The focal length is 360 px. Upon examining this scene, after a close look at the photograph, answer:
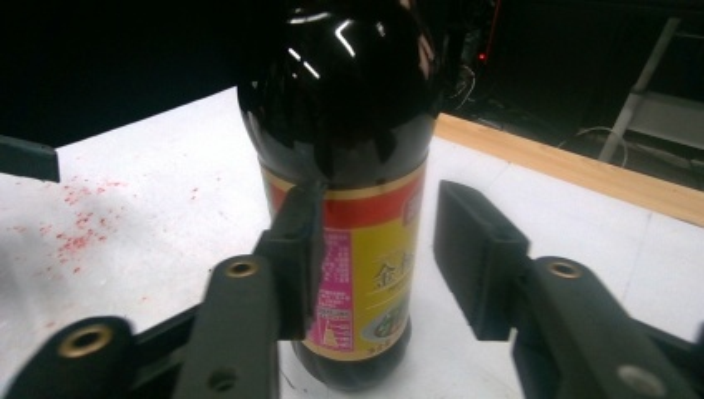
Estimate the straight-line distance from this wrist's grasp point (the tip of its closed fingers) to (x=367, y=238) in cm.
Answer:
1.1

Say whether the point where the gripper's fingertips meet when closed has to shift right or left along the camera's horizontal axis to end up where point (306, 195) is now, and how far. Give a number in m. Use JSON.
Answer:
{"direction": "left", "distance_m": 0.019}

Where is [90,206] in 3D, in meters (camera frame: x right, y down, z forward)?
(-0.225, 0.006, 0.310)

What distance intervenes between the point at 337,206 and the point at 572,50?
171.9 cm

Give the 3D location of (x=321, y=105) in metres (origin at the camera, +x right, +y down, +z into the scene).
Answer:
(-0.007, -0.023, 0.088)

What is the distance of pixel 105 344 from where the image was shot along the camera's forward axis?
0.054 metres

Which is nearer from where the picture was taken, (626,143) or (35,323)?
(35,323)

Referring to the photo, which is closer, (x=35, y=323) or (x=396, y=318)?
(x=396, y=318)

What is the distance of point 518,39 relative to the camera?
1657 mm

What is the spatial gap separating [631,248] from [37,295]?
0.421 metres

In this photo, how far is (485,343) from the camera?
0.208 meters

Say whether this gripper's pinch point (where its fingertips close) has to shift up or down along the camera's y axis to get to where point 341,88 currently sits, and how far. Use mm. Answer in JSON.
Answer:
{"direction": "up", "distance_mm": 28}

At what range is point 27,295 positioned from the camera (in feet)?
0.773

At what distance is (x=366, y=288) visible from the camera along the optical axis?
0.448ft

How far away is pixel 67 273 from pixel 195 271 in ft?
0.297

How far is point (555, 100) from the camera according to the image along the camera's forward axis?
1.572 metres

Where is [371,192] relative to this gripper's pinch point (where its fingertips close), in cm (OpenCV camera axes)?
(-0.2, -0.6, 0.2)

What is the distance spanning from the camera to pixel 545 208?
0.995 feet

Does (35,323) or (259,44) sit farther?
(35,323)

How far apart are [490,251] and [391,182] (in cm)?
4.6

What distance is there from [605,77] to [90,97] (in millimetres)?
1637

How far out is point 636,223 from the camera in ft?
0.941

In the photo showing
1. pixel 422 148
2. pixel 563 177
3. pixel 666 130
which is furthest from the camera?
pixel 666 130

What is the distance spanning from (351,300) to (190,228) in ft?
0.647

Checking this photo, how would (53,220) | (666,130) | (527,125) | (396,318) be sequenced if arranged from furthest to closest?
(527,125)
(666,130)
(53,220)
(396,318)

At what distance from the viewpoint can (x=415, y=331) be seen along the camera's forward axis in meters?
0.214

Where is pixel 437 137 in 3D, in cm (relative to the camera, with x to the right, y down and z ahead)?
(10.1, -7.0, 40.2)
